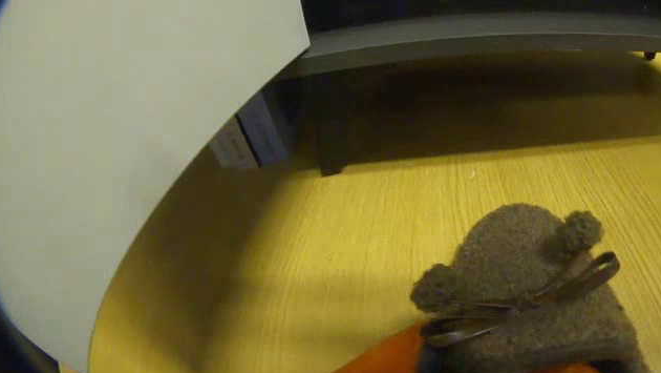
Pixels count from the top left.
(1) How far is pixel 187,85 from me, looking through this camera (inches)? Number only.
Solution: 5
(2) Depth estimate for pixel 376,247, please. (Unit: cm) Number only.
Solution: 23
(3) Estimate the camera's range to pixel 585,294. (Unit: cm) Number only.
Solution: 9
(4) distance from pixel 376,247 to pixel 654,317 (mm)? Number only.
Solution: 188
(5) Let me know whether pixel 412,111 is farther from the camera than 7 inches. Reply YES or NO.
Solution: YES
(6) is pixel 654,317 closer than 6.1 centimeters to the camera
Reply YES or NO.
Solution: NO
